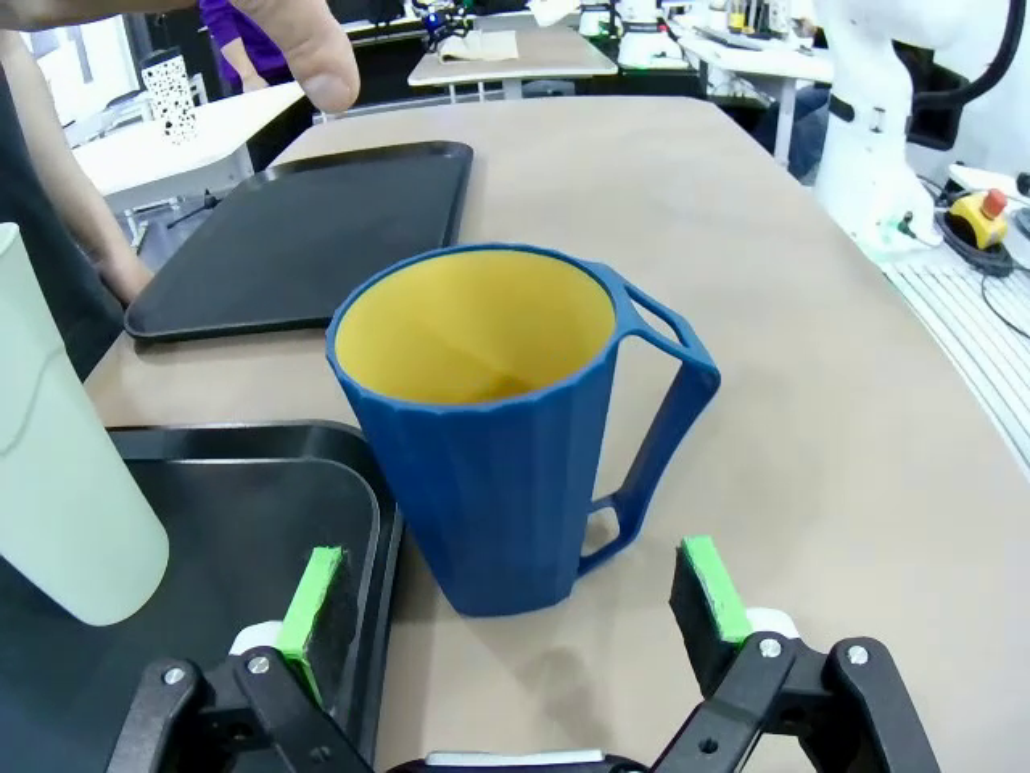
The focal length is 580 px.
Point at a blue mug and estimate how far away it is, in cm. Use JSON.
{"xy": [473, 353], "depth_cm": 20.1}
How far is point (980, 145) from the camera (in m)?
2.322
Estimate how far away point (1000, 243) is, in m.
0.674
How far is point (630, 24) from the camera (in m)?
1.489
